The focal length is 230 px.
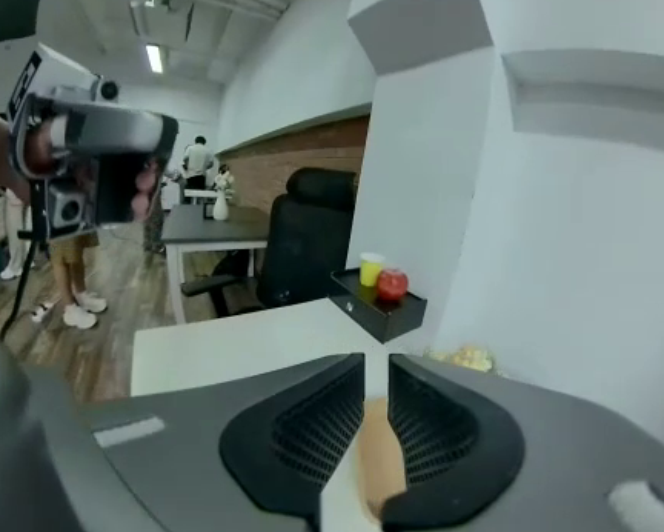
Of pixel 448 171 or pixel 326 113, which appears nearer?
pixel 448 171

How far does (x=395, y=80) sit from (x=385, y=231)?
1.518 feet

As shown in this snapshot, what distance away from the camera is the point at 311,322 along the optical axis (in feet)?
1.81

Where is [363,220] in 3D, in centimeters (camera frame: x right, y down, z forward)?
(9.8, -14.4, 72.1)

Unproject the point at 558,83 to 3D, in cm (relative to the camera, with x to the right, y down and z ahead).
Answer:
(53.5, -44.5, 29.5)

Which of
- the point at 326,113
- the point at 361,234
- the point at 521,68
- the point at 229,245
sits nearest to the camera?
the point at 521,68

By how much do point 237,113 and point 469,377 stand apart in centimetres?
359.2

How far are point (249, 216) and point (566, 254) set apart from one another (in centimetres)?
186.8

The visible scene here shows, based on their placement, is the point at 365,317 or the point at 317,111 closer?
the point at 365,317

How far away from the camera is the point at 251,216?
1.78m

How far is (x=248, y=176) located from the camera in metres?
2.65

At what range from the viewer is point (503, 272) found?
20.20 inches

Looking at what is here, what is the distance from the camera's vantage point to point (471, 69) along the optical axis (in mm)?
360

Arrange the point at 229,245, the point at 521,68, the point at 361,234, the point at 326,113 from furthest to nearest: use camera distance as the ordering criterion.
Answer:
the point at 229,245 > the point at 326,113 > the point at 361,234 > the point at 521,68

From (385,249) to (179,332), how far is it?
0.54 m

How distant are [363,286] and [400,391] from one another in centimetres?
50.9

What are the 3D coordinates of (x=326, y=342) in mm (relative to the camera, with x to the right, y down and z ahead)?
(-14, 162, 491)

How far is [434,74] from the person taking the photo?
1.444 ft

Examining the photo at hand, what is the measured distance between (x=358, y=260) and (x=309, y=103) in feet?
3.05

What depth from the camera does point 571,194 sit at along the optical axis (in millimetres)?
345

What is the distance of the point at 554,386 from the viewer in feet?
1.33

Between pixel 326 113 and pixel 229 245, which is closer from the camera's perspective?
pixel 326 113

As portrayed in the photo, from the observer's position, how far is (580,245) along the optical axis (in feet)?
1.13
